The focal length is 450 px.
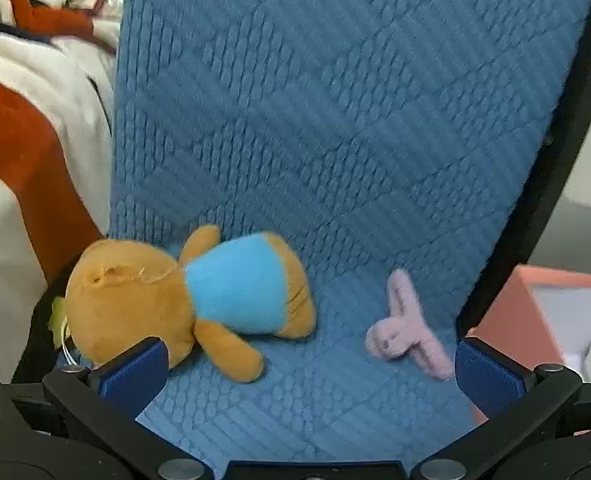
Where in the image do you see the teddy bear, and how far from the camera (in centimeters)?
(192,302), 34.9 centimeters

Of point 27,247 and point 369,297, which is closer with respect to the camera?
point 27,247

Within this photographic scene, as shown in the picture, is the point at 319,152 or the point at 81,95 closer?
the point at 319,152

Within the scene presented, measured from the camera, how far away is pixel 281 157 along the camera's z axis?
1.120 feet

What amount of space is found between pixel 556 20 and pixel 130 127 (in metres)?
0.333

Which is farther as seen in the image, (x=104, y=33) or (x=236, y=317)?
(x=104, y=33)

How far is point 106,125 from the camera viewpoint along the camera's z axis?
0.432m

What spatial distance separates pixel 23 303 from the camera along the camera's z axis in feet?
0.924

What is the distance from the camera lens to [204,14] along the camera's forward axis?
282 millimetres

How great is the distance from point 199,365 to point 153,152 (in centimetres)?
18.7

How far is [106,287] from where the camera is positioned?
307 mm

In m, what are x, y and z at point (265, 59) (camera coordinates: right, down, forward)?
(-0.022, -0.128, 0.300)

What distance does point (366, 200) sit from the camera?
1.169ft

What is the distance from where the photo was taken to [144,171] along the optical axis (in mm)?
348

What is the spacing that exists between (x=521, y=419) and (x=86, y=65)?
0.535 meters

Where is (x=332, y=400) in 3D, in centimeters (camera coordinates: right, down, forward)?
(3.2, 14.4, 38.5)

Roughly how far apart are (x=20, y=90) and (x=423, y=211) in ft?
1.305

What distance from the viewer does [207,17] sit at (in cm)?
28.3
